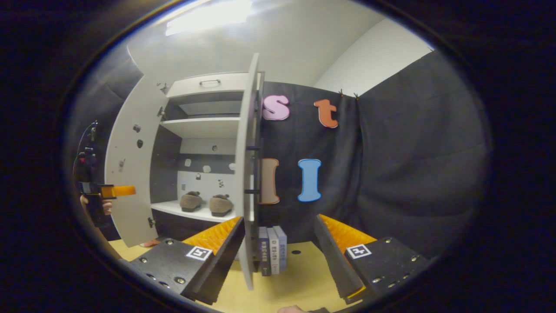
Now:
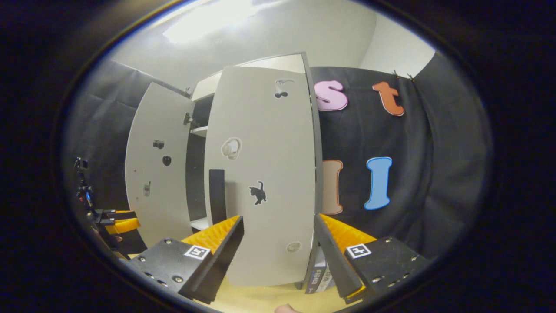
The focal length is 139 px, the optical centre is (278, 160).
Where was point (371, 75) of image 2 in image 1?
[316, 93]
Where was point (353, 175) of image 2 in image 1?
[287, 172]
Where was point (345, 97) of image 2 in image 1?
[288, 110]
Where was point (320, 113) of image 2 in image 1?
[265, 121]
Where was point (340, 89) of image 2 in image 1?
[286, 103]
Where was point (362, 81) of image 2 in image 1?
[307, 98]
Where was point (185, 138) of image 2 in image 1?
[155, 128]
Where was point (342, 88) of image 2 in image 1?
[288, 102]
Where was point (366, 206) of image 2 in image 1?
[300, 198]
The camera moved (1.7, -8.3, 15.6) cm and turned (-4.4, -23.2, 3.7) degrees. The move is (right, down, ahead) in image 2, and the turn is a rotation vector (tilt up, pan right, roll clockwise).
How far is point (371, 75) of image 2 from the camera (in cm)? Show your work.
In image 1: (316, 93)
Lens distortion: too large to triangulate
Depth by eye ~ 61.2 cm
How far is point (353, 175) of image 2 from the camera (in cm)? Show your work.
In image 1: (287, 172)
Lens distortion: too large to triangulate
Depth by eye ~ 64.6 cm
